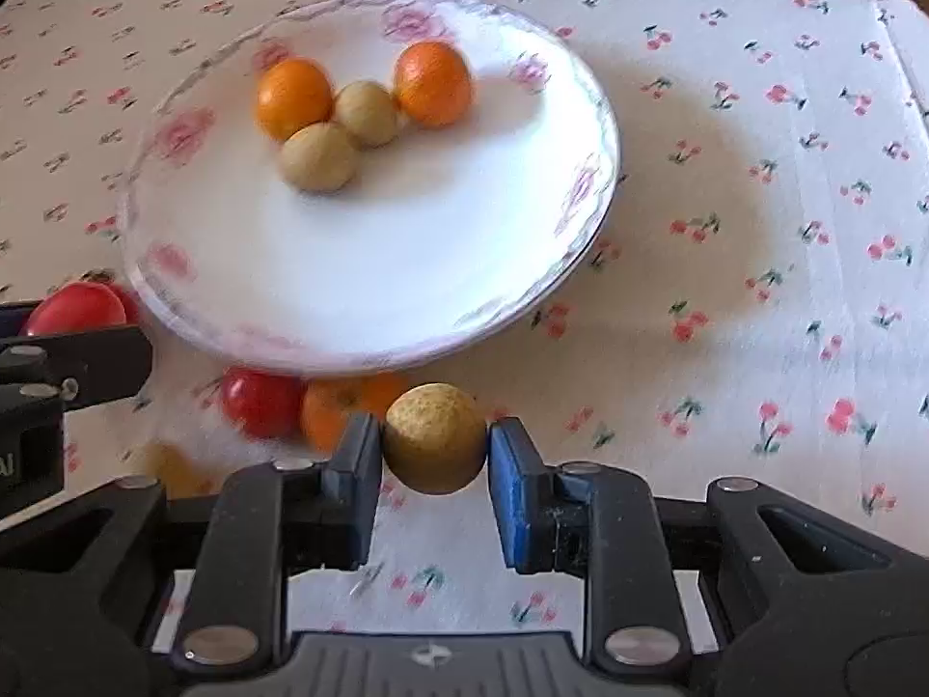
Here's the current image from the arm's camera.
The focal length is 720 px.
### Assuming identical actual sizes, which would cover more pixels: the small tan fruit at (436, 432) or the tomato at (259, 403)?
the small tan fruit

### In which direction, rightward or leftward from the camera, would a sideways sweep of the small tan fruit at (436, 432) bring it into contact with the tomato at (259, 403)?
leftward

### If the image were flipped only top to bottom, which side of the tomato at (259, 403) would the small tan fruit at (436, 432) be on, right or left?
right

